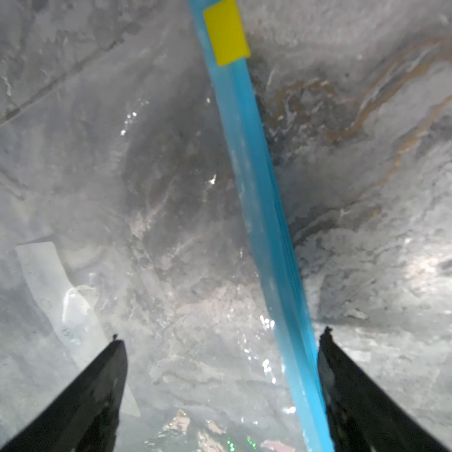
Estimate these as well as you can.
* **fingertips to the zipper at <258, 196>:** 5.8 centimetres
